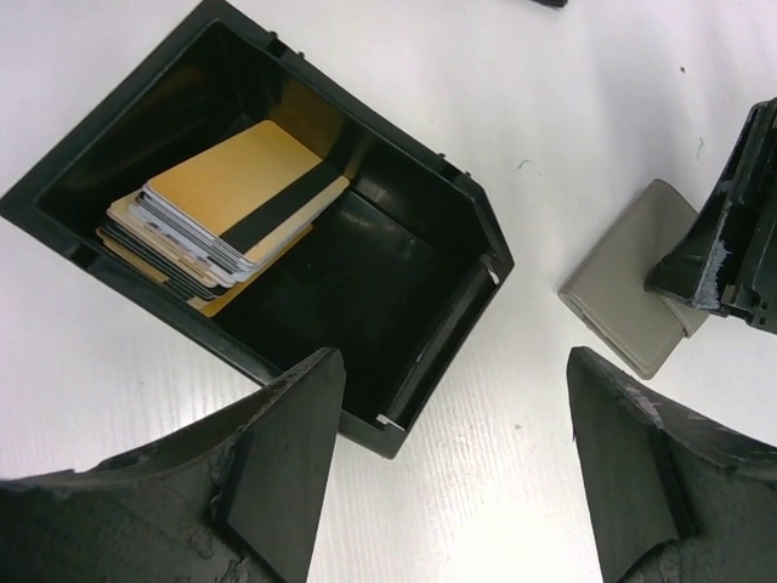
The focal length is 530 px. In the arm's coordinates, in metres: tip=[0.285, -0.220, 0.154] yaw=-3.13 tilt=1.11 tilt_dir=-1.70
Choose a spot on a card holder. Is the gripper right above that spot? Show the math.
Card holder: pixel (636, 321)
Where the gripper would land: (400, 376)
Error right in the picture ≈ 0.154 m
Error up in the picture ≈ 0.035 m
Picture right, in the arm's axes = (cos(yaw), sin(yaw)) = (cos(-3.13), sin(-3.13)) = (-1.000, -0.012)
Picture up, in the arm's axes = (-sin(yaw), cos(yaw)) = (0.012, -1.000)
Move = error right * picture right + error up * picture up = 0.154 * (-1.000, -0.012) + 0.035 * (0.012, -1.000) = (-0.154, -0.037) m
Goal = tip + move = (0.285, -0.220) + (-0.154, -0.037) = (0.131, -0.257) m
Distance to move = sqrt((-0.154)^2 + (-0.037)^2) = 0.158 m
Lined up (within 0.02 m)? 0.158 >= 0.02, so no
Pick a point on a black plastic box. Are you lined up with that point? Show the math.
Black plastic box: pixel (379, 290)
Where the gripper would land: (400, 376)
Error right in the picture ≈ -0.006 m
Error up in the picture ≈ 0.048 m
Picture right, in the arm's axes = (cos(yaw), sin(yaw)) = (cos(-3.13), sin(-3.13)) = (-1.000, -0.012)
Picture up, in the arm's axes = (-sin(yaw), cos(yaw)) = (0.012, -1.000)
Move = error right * picture right + error up * picture up = -0.006 * (-1.000, -0.012) + 0.048 * (0.012, -1.000) = (0.007, -0.048) m
Goal = tip + move = (0.285, -0.220) + (0.007, -0.048) = (0.292, -0.268) m
Distance to move = sqrt(0.007^2 + (-0.048)^2) = 0.049 m
Lined up (within 0.02 m)? 0.049 >= 0.02, so no
